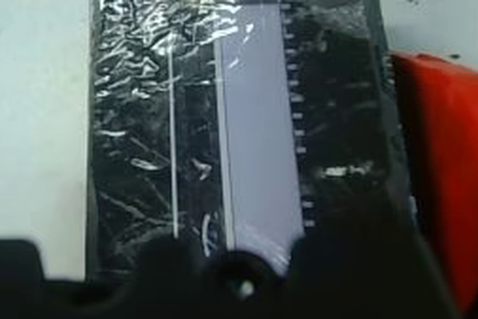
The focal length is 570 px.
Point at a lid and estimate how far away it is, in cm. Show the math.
Position in the image: (239, 93)
Edges: (92, 123), (391, 79)
Span in the image = sqrt((391 - 92)^2 + (123 - 79)^2) = 302 px
Actual span ≈ 5.6 cm
Distance from the camera = focal length * actual span / span in the image = 570 * 5.6 / 302 = 10.6 cm
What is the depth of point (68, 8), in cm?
16.5
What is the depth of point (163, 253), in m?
0.06
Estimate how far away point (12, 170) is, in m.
0.15
